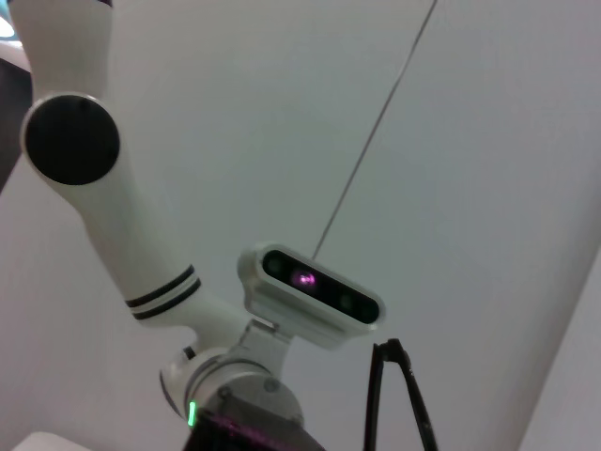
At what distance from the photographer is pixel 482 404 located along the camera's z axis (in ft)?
2.605

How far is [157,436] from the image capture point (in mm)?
740

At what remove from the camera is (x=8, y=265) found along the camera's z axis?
0.716 metres

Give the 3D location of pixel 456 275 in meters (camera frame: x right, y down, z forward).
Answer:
(0.203, 0.066, 0.771)

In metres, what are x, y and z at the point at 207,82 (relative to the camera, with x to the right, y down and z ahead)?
(-0.122, -0.177, 0.695)

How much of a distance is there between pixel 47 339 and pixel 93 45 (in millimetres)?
502

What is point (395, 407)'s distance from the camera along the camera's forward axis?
2.586 feet

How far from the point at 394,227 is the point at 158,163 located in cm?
31.4

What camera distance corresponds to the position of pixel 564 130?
2.438 feet

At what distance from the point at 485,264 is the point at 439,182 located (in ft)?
0.436

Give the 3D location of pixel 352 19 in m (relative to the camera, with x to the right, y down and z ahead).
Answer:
(0.056, -0.255, 0.701)

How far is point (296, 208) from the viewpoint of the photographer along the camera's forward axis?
0.723m

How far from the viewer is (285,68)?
0.700 m

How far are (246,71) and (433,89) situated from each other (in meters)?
0.234

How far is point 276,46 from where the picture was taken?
69.6cm

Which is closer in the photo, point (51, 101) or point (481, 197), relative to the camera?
point (51, 101)

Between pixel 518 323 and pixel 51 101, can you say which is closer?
pixel 51 101

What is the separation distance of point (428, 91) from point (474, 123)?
7.3cm

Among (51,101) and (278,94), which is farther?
(278,94)

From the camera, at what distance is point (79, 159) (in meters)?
0.329

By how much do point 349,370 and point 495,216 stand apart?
0.929 feet
